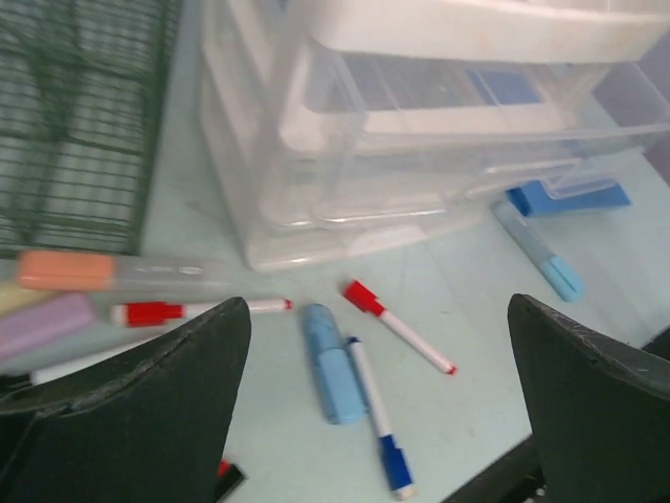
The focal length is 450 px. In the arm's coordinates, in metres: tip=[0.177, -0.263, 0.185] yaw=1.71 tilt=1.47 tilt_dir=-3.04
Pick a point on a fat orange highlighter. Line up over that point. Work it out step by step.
Fat orange highlighter: pixel (67, 271)
Spot straight below the gripper: (279, 422)
Gap right in the image: about -0.135 m
Gap up in the image: about 0.064 m
Image right, in the arm's axes = (cos(yaw), sin(yaw)) = (cos(1.71), sin(1.71)) = (-0.139, 0.990)
Image up, in the arm's axes = (-sin(yaw), cos(yaw)) = (-0.990, -0.139)
Move = gap right * image right + gap up * image up = -0.135 * (-0.139, 0.990) + 0.064 * (-0.990, -0.139) = (-0.045, -0.143) m
New position = tip + move = (0.177, -0.263) + (-0.045, -0.143) = (0.132, -0.406) m
Length of the move = sqrt((-0.045)^2 + (-0.143)^2) = 0.150 m
Lined up before the move (within 0.02 m)? 0.150 >= 0.02, so no
